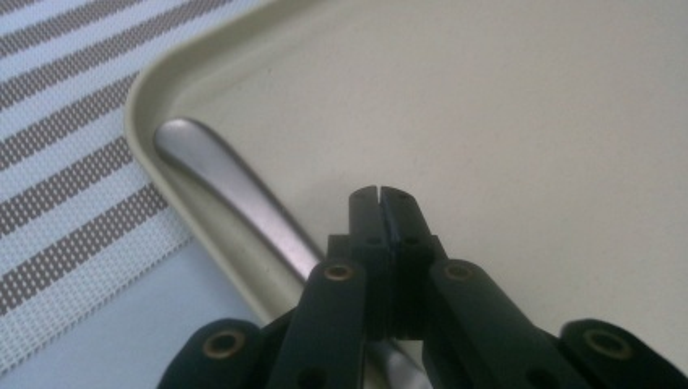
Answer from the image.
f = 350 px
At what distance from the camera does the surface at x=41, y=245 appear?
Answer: 10.9cm
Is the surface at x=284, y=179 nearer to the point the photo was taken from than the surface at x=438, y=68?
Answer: yes
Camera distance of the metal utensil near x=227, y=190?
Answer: 12.1cm
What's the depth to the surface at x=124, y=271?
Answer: 10.9cm
